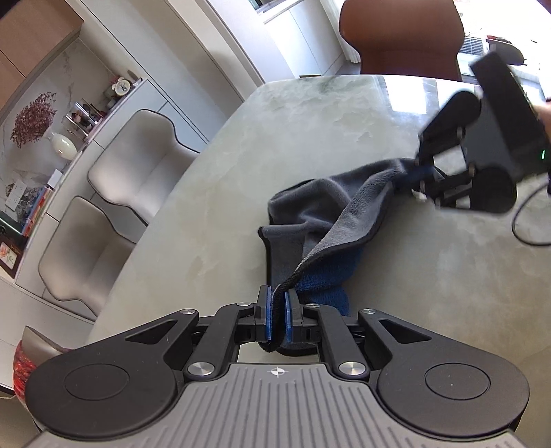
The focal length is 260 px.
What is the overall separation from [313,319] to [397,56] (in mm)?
983

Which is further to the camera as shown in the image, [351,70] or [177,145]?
[351,70]

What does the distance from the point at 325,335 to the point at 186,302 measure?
0.374 metres

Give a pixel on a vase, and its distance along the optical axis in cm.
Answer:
(62, 145), 90.6 cm

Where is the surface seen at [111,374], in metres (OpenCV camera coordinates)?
(-0.043, 0.037, 0.050)

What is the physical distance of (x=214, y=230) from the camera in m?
0.458

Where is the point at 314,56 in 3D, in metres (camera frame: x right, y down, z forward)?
(0.310, -1.414, 1.700)

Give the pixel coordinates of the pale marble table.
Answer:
(241, 165)

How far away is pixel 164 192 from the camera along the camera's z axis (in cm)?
108.1

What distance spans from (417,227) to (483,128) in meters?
0.159

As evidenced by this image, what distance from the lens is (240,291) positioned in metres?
0.365

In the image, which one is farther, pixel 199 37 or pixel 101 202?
pixel 199 37

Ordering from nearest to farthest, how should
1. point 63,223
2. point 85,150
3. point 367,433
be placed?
point 367,433 → point 63,223 → point 85,150

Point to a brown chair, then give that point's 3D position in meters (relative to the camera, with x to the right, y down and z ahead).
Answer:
(399, 38), at (0.423, -0.664, 0.616)

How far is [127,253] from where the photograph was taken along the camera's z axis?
0.967 m

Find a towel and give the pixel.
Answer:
(331,214)

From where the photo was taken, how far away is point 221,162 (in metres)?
0.565

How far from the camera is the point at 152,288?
46.4 cm

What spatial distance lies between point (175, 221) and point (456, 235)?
20.58 inches

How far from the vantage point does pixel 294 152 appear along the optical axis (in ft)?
1.517

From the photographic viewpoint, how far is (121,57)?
896 millimetres
